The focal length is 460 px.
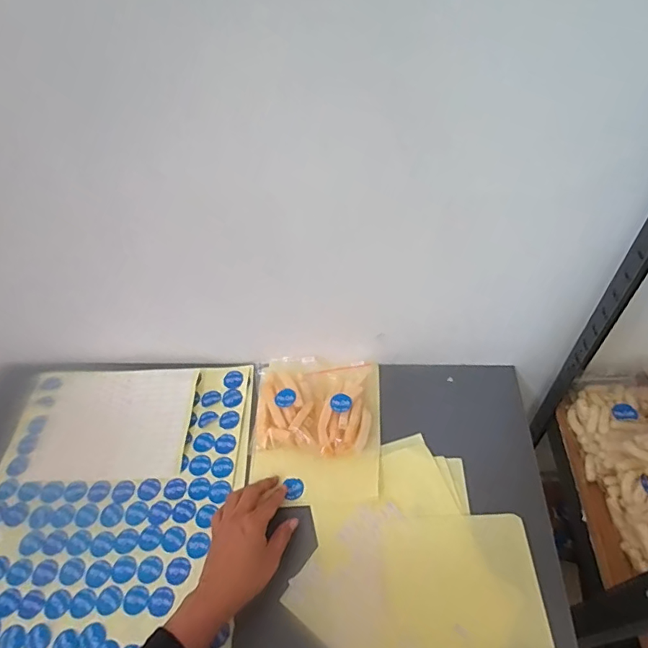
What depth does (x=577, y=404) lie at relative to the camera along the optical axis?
597 mm

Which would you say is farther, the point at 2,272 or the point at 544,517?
the point at 2,272

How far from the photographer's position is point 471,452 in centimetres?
57.3

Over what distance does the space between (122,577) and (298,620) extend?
0.667ft

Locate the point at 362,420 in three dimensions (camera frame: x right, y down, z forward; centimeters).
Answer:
(5.0, 12.5, 59.3)

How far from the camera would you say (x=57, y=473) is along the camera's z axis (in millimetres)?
601

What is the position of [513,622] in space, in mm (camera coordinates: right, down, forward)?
(192, 302, 454)

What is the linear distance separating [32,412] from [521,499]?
0.647m

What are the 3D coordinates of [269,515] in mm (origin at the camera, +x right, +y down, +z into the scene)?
(-59, 210, 505)

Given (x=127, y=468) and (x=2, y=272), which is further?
(x=2, y=272)

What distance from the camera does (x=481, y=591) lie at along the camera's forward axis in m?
0.477

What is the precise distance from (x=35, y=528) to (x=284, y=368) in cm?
35.2

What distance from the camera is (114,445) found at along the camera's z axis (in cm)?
61.5

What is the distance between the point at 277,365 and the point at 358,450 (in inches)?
6.91

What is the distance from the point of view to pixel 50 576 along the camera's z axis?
524 mm

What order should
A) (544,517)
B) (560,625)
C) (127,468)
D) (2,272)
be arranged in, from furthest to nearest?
(2,272), (127,468), (544,517), (560,625)

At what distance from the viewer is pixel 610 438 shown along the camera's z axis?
55.0 centimetres

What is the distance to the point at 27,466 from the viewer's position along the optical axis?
2.001 ft

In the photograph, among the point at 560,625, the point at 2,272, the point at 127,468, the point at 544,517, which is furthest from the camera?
the point at 2,272

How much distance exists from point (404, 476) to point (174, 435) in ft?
0.989

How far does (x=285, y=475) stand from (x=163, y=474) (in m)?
0.154

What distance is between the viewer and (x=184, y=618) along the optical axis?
427 mm
